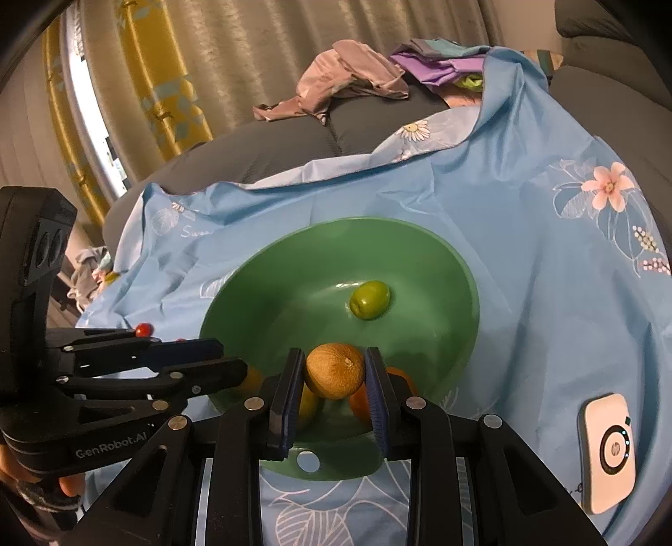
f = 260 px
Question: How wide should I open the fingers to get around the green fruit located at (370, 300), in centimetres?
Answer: 4.1cm

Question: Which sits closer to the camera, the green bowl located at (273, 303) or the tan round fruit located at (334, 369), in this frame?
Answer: the tan round fruit

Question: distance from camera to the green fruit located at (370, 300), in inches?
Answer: 9.1in

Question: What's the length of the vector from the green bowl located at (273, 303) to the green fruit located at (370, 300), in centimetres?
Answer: 9.9cm

